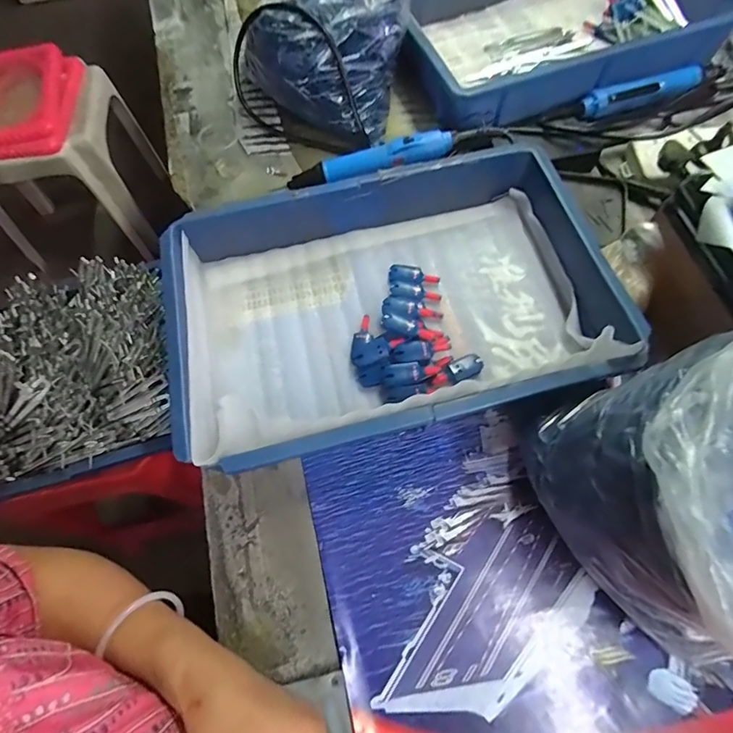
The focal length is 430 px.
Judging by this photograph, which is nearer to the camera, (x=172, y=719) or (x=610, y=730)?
(x=172, y=719)

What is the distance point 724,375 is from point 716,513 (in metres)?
0.085

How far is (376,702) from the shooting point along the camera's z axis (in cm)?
34.9

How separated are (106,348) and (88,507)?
539mm

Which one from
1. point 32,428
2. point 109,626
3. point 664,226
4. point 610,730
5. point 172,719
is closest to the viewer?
point 172,719

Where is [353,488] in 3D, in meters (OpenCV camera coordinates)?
(-0.012, 0.119, 0.419)

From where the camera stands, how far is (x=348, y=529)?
0.405m

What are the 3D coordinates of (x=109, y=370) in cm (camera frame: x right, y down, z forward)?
(-32.5, 0.5, 54.6)

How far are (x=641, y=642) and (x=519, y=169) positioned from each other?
480 millimetres

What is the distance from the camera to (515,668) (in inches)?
14.06

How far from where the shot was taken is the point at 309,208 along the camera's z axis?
48.6 cm

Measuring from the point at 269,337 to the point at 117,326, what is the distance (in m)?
0.207

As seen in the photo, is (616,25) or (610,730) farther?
(616,25)

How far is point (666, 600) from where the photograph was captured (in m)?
0.272

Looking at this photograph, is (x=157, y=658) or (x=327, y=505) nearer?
(x=157, y=658)

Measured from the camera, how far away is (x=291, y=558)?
39.5 cm

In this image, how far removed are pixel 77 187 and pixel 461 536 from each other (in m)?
1.657

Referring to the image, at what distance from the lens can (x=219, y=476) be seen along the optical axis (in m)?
0.427

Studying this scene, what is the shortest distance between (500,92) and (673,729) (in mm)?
658

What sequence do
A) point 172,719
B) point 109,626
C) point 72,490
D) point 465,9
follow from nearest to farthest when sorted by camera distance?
point 172,719, point 109,626, point 72,490, point 465,9

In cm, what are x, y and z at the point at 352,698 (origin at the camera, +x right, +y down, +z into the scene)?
(-1.1, 26.8, 34.8)

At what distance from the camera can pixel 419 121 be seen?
607 millimetres

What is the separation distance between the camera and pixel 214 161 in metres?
0.591
